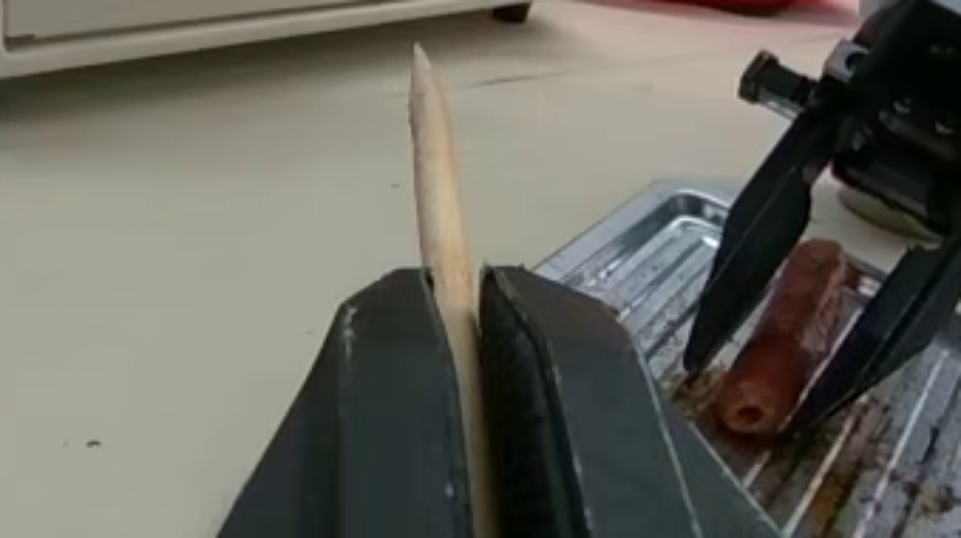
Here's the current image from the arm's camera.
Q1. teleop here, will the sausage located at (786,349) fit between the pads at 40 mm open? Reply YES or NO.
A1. YES

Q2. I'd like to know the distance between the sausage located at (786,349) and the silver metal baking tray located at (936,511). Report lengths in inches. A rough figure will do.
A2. 2 in

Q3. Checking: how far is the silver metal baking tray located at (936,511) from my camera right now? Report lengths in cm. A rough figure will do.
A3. 25 cm

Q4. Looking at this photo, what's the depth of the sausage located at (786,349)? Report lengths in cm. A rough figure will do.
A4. 27 cm

